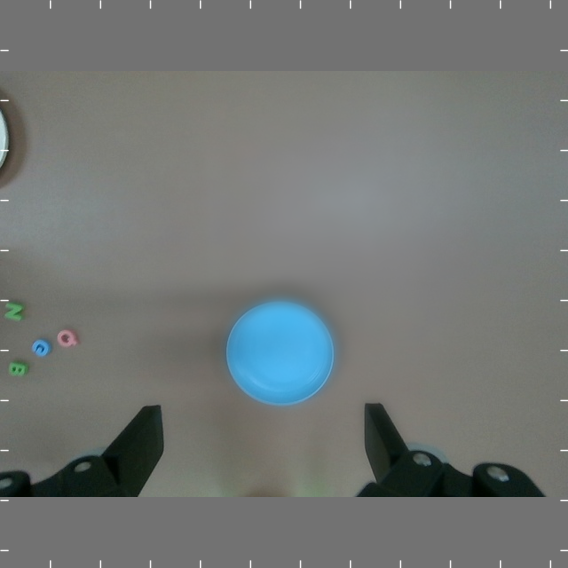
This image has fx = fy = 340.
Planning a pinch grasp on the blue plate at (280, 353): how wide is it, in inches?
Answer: 7.8 inches
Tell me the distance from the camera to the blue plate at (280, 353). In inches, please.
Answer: 25.8 inches
